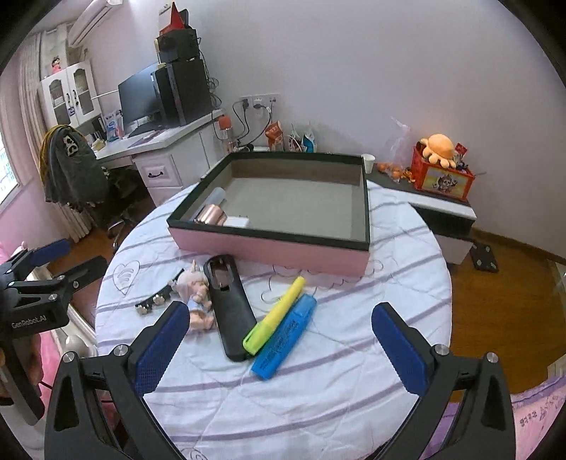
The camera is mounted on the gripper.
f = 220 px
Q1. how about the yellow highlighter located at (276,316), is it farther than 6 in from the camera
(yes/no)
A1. Yes

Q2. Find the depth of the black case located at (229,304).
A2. Around 0.239 m

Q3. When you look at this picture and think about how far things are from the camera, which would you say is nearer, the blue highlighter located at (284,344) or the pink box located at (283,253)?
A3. The blue highlighter

